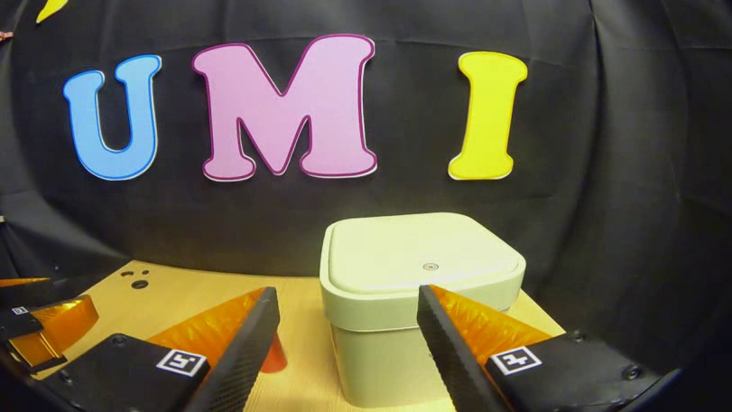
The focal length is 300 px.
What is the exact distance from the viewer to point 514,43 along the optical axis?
1.491 feet

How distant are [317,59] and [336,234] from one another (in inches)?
13.72

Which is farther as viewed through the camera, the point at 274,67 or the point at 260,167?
the point at 260,167

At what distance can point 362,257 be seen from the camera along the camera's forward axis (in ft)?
0.959

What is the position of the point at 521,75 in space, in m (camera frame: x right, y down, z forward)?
(0.332, -0.291, 0.481)

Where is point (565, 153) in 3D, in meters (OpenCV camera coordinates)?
(0.493, -0.125, 0.577)

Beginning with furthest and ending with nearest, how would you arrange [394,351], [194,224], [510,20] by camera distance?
[194,224]
[510,20]
[394,351]

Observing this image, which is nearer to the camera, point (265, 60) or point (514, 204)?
point (265, 60)

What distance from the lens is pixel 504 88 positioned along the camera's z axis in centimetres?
49.3

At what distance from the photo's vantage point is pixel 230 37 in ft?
1.334

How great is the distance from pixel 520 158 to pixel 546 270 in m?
0.432

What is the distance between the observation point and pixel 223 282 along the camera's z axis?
700mm

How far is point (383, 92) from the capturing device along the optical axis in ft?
1.607

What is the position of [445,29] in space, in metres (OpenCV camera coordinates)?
(0.160, -0.370, 0.438)

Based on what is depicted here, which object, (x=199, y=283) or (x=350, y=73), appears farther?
(x=199, y=283)

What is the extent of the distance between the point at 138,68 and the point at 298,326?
0.700 meters

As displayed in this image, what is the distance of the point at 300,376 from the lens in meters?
0.408

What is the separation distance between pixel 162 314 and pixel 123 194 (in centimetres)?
34.5

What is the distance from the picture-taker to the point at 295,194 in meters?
0.578

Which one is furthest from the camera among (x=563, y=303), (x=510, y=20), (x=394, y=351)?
(x=563, y=303)

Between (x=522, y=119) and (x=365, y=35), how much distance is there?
380 mm

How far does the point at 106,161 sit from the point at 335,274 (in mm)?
626

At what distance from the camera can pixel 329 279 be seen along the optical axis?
0.255 metres
